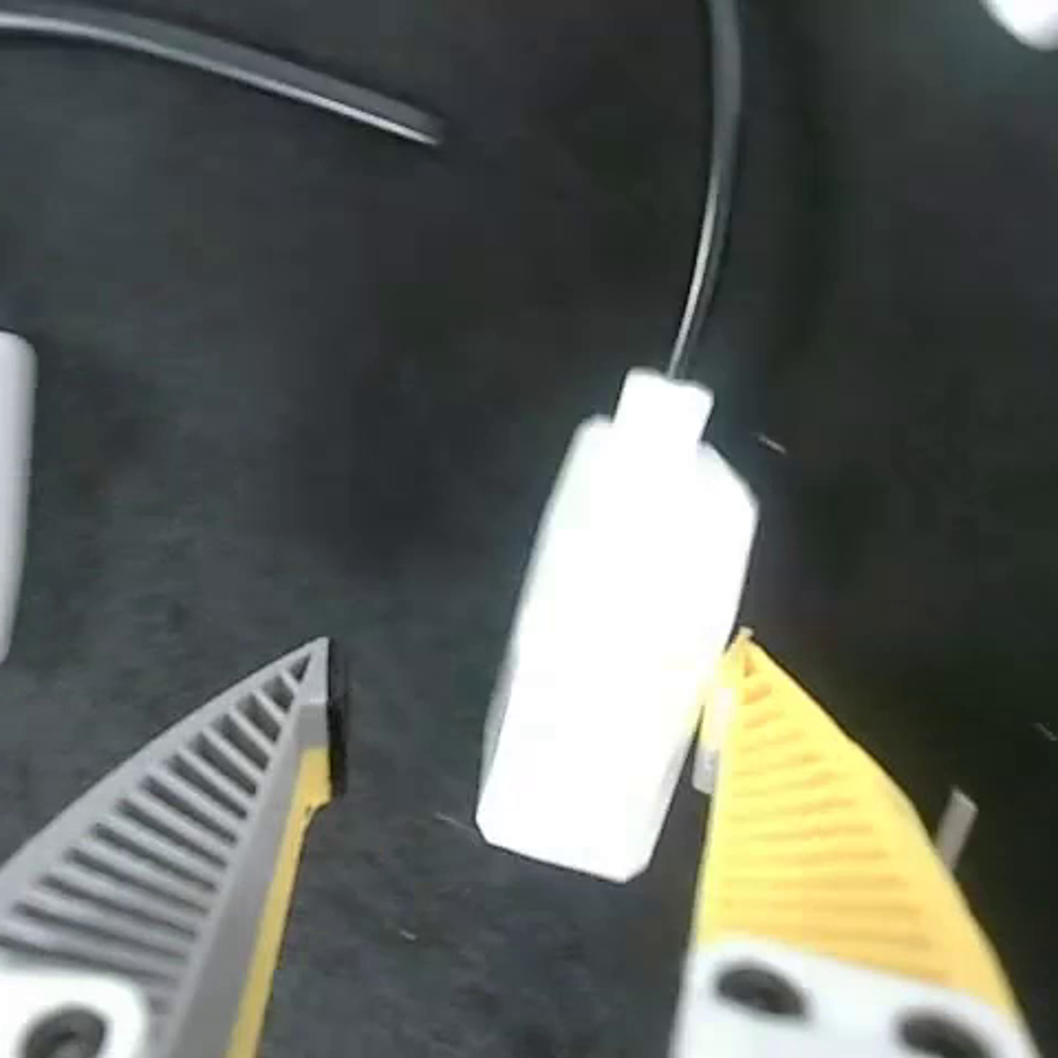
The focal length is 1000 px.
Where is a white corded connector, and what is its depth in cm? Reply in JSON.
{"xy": [620, 629], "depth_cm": 11.7}
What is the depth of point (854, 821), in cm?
9.3
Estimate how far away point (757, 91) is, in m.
0.130
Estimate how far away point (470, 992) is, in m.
0.147
